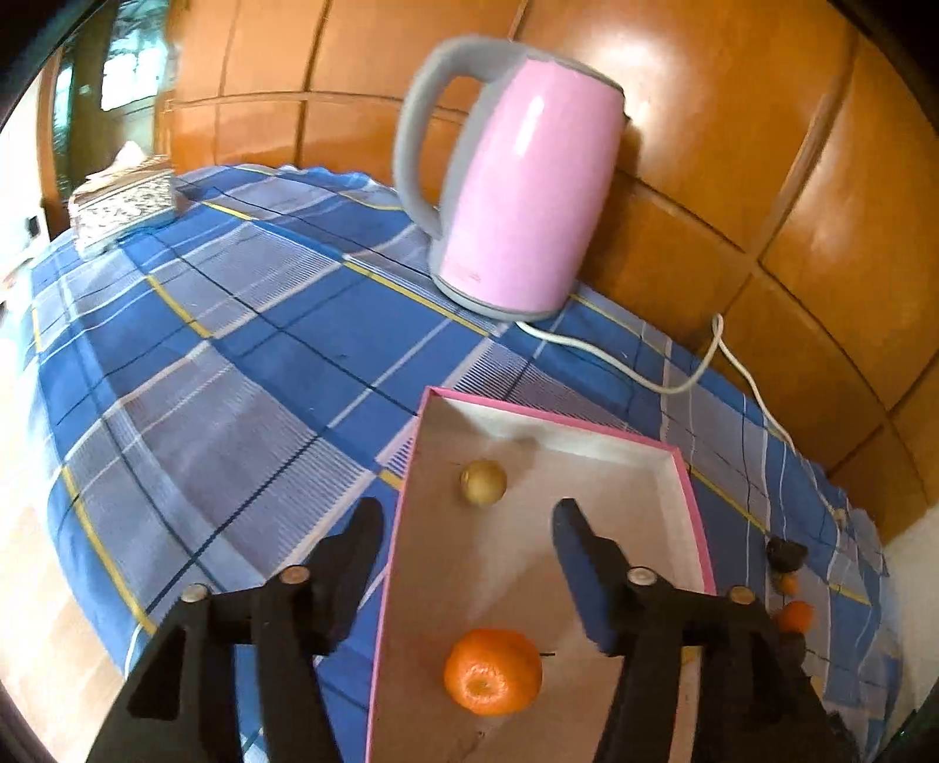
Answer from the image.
breadth of the small brown fruit: 1 in
depth at the small brown fruit: 7 in
closer to camera (the pink-rimmed tray vs the orange): the orange
